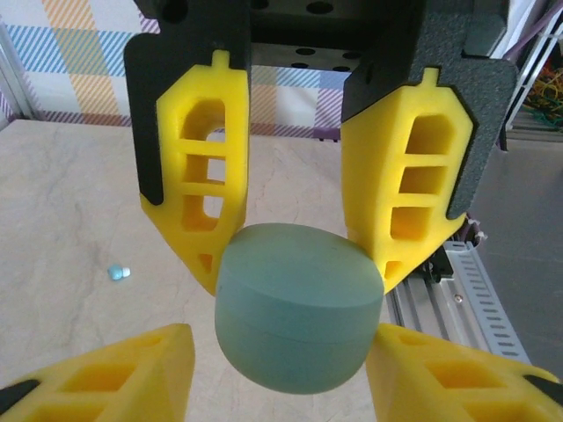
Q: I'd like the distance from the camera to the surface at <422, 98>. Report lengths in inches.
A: 3.0 in
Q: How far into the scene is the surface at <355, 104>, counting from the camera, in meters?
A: 0.105 m
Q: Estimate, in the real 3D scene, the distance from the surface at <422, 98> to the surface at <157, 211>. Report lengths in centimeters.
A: 6.9 cm
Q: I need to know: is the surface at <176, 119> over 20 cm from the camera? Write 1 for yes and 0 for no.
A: 0
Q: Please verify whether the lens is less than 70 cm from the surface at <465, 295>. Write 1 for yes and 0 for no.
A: 1
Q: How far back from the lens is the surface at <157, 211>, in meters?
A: 0.087 m
